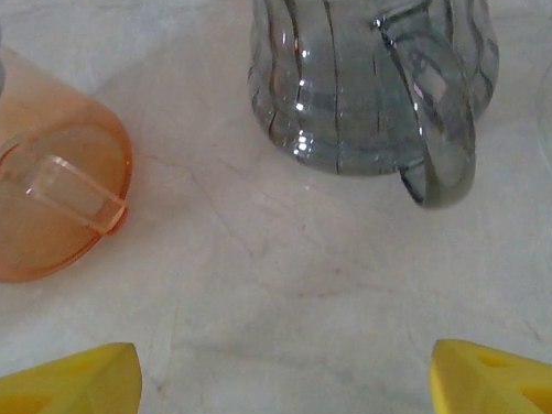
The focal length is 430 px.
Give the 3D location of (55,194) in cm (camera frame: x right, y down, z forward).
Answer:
(-7.4, -0.4, 14.4)

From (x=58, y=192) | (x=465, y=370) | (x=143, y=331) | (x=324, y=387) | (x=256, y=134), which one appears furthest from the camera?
(x=256, y=134)

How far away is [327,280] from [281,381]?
0.044 m

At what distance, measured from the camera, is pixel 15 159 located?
15.1 centimetres

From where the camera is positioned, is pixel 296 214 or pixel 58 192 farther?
pixel 296 214

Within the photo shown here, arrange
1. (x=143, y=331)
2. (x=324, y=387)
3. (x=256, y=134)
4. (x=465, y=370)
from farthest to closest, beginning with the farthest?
(x=256, y=134), (x=143, y=331), (x=324, y=387), (x=465, y=370)

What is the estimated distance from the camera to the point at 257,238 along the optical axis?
7.72 inches

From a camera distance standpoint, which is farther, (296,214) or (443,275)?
(296,214)

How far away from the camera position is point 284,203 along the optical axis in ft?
0.655

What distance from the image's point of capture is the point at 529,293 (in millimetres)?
161

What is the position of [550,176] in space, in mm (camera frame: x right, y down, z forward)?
(112, -12, 176)

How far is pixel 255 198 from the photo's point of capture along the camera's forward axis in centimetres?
20.4

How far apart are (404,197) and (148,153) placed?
133mm

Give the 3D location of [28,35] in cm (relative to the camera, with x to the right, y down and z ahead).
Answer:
(-17.1, -11.8, 29.4)

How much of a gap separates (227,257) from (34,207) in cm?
8.1

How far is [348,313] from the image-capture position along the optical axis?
0.174 metres

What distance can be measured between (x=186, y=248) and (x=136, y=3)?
17.8 cm

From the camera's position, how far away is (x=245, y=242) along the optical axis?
0.645 feet

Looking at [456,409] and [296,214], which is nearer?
[456,409]

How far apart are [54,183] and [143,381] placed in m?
0.092

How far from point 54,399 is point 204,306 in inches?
4.79

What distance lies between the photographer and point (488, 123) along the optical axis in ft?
0.627

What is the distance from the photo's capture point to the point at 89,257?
21.3 centimetres
